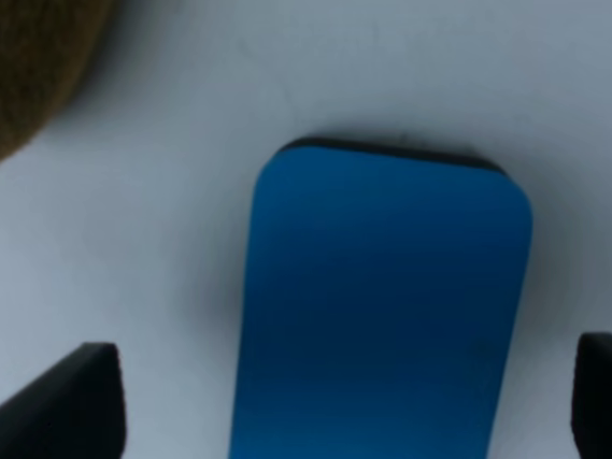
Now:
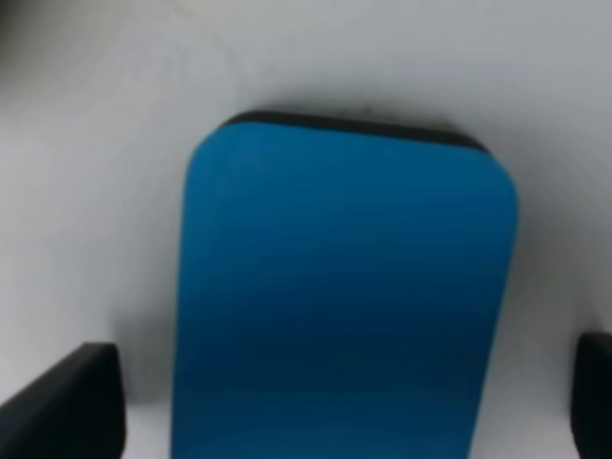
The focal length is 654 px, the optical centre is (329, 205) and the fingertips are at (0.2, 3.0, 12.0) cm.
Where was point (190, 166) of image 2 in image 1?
[258, 184]
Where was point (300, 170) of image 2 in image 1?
[347, 187]
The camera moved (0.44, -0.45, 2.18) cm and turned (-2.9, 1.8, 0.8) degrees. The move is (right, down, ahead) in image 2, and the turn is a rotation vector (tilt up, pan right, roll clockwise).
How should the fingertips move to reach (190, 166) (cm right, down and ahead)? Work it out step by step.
Same point in image 1: (258, 184)
Lens distortion: small
Corrected for the turn = (258, 184) rotated by (2.9, -1.8, -0.8) degrees = (236, 152)
Shift in x = 236 − 190 = 46 px
Pixels from centre = 236 − 329 = -93 px
Depth = (focal length × move right − pixels from centre × move ahead) / shift = (654 × 0.44 − (-93) × 2.18) / 46 = (287.76 − (-202.74)) / 46 = 490.5 / 46 = 10.7 cm
Right of the camera = (x − centre x) × depth / focal length = (190 − 329) × 10.7 / 654 = -2.3 cm
Down from the camera = (y − centre y) × depth / focal length = (166 − 205) × 10.7 / 654 = -0.6 cm
Offset = (right, down, depth) − fingertips = (-2.3, -0.6, 10.7) − (0.2, 3.0, 12.0) = (-2.5, -3.6, -1.3) cm
Between the fingers? no
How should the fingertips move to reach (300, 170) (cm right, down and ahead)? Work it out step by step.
Same point in image 1: (347, 187)
Lens distortion: small
Corrected for the turn = (347, 187) rotated by (2.9, -1.8, -0.8) degrees = (326, 154)
Shift in x = 326 − 300 = 26 px
Pixels from centre = 326 − 329 = -3 px
Depth = (focal length × move right − pixels from centre × move ahead) / shift = (654 × 0.44 − (-3) × 2.18) / 26 = (287.76 − (-6.54)) / 26 = 294.3 / 26 = 11.3 cm
Right of the camera = (x − centre x) × depth / focal length = (300 − 329) × 11.3 / 654 = -0.5 cm
Down from the camera = (y − centre y) × depth / focal length = (170 − 205) × 11.3 / 654 = -0.6 cm
Offset = (right, down, depth) − fingertips = (-0.5, -0.6, 11.3) − (0.2, 3.0, 12.0) = (-0.7, -3.6, -0.7) cm
Between the fingers? no
